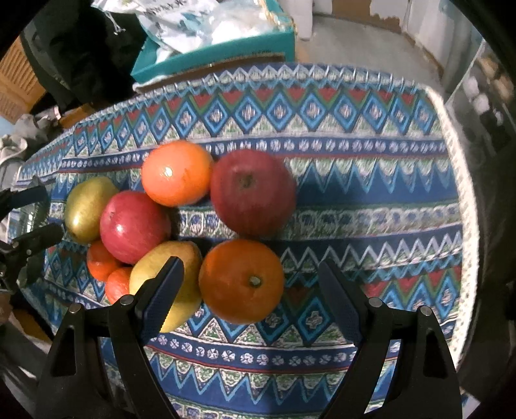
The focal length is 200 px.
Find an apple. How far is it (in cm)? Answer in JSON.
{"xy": [251, 188], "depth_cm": 13.1}
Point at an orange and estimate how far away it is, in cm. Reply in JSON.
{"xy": [176, 172], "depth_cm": 14.2}
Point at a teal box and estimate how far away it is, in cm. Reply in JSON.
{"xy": [273, 43], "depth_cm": 27.7}
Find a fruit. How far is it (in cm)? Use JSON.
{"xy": [241, 275], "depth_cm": 12.0}
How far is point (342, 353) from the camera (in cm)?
12.9
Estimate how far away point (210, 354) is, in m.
0.14
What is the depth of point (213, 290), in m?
0.12
